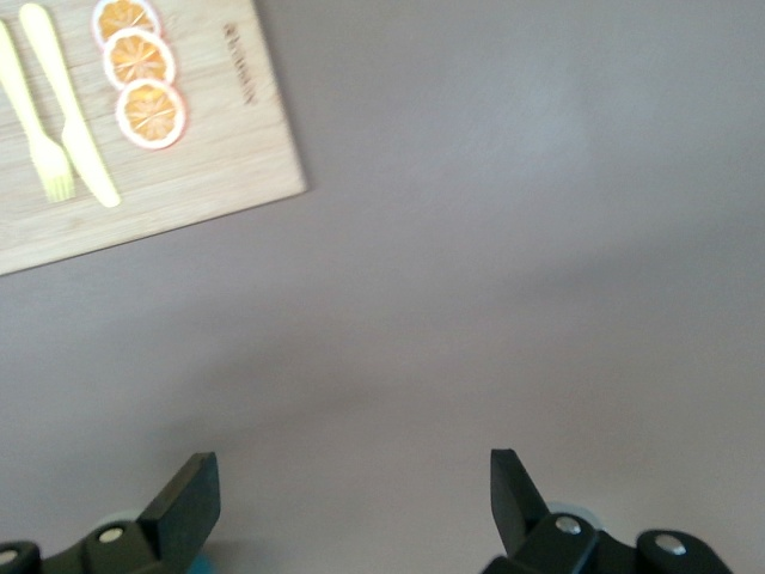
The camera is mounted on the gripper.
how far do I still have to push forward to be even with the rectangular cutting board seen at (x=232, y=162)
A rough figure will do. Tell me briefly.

Something like 27 cm.

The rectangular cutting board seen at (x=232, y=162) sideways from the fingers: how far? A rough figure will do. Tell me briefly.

Around 12 cm to the left.

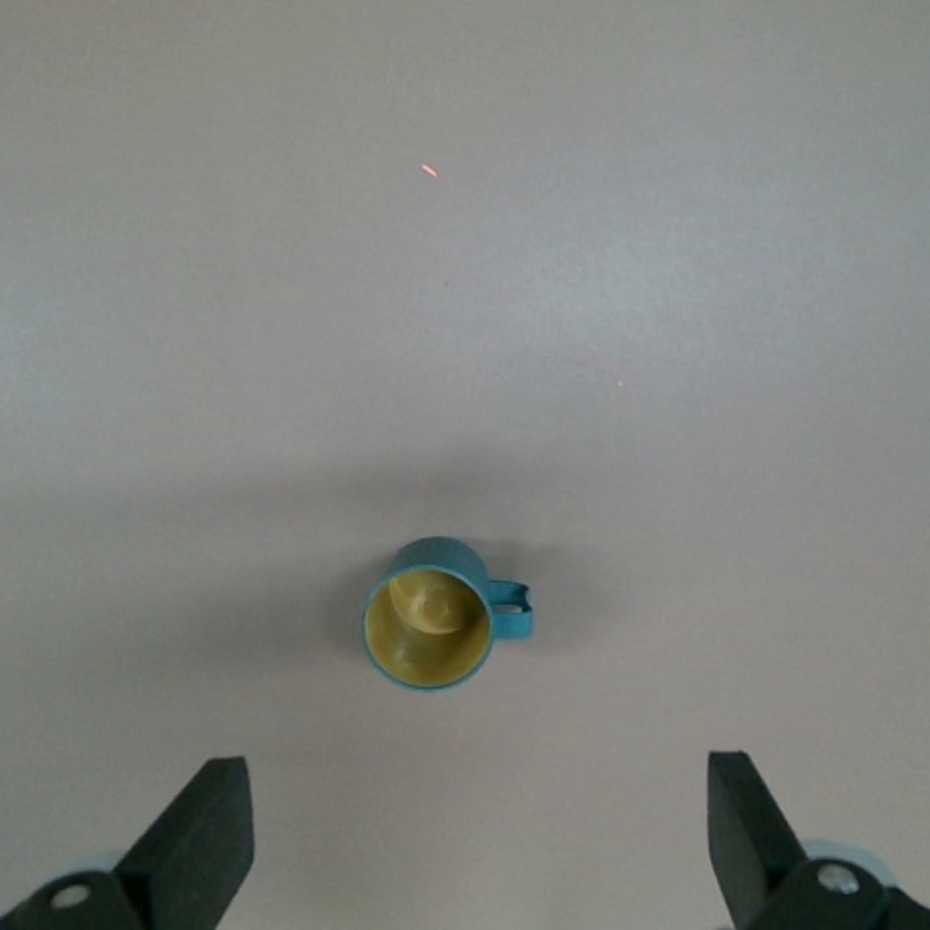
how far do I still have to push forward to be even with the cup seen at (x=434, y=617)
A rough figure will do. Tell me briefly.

Something like 40 cm.

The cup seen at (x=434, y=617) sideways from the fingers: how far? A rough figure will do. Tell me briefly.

Around 6 cm to the left.

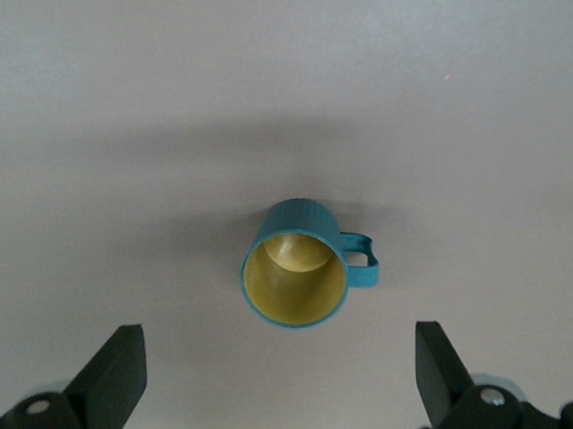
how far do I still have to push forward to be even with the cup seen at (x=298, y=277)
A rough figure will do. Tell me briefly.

Something like 26 cm.

